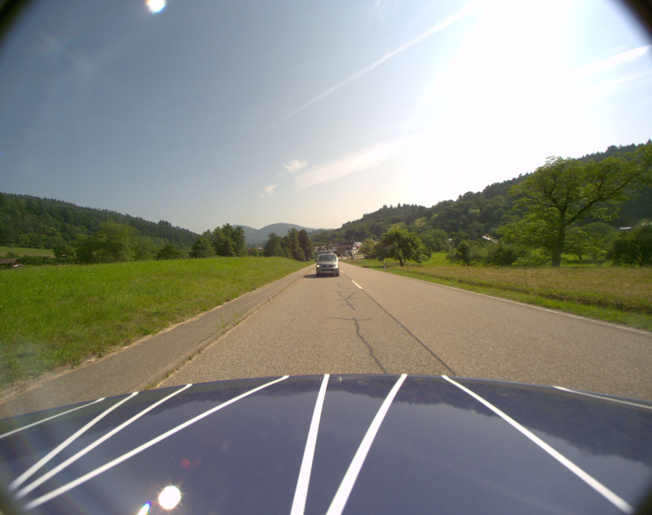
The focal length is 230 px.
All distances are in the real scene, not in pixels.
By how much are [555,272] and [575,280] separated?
4718mm

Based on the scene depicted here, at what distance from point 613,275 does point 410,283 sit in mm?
9064

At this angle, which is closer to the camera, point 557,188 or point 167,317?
point 167,317

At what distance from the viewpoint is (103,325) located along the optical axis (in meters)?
4.77

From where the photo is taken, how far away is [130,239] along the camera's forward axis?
248 feet

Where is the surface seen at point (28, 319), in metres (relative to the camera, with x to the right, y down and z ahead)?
(-5.62, 1.12, 4.30)

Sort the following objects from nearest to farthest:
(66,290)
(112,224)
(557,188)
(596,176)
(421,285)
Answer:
(66,290) → (421,285) → (596,176) → (557,188) → (112,224)

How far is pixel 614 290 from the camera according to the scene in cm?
756

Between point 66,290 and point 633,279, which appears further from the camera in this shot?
point 633,279

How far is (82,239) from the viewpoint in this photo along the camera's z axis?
239 feet

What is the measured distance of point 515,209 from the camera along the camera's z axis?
23.5 metres

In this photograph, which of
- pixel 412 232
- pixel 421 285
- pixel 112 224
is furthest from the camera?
pixel 112 224

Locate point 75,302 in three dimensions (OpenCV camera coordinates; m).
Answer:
(-6.08, 1.01, 5.51)

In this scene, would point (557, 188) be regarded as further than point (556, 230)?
No

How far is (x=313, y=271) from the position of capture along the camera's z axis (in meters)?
28.2

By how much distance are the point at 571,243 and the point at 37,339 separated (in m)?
30.4

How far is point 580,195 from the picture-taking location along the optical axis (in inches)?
832

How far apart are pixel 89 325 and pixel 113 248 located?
304ft

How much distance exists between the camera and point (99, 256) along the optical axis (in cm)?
7250

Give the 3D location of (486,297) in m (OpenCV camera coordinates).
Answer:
(5.82, 1.38, 8.36)

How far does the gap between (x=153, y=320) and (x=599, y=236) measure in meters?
31.1

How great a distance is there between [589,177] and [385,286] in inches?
782

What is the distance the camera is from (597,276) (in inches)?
395
